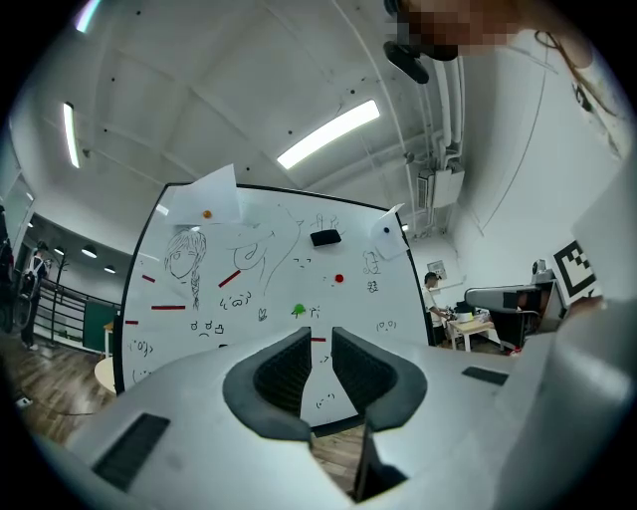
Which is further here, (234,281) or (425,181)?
(425,181)

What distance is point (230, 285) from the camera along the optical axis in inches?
16.39

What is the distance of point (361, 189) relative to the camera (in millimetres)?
2760

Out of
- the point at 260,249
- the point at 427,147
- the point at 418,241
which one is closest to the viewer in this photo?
the point at 260,249

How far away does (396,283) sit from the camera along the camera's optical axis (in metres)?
0.609

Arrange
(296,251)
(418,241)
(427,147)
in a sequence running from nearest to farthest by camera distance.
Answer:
(296,251)
(427,147)
(418,241)

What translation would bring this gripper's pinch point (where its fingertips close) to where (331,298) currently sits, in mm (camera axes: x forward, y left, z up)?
(388, -29, -97)

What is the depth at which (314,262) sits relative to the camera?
1.747 ft

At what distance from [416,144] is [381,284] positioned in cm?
257.7

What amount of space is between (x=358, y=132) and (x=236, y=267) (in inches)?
92.23

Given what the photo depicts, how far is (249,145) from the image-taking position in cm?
198.8

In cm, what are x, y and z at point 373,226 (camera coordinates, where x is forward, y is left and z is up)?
(70.3, -25.6, 13.5)

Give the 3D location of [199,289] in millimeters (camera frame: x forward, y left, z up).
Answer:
(379, 370, -107)

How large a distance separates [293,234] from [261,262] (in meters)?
0.157

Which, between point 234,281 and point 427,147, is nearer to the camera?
point 234,281

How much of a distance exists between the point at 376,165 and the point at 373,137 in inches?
19.34

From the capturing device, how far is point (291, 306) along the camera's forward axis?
1.471 ft

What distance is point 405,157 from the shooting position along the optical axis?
5.253ft

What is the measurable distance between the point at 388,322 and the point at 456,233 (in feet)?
14.530

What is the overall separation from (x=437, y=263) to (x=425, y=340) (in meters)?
4.338

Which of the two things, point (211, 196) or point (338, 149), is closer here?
point (211, 196)

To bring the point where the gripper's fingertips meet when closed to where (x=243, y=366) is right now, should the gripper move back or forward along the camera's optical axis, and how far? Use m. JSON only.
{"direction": "back", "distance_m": 0.057}

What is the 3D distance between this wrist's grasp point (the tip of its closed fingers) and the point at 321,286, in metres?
0.400

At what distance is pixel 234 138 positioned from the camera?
5.996 ft

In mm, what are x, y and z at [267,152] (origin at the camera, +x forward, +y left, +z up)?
(2156, 898, 1695)

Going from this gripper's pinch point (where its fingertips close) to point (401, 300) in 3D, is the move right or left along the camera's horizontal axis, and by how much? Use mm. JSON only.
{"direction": "right", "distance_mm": 334}

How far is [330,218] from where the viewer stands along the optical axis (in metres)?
0.639
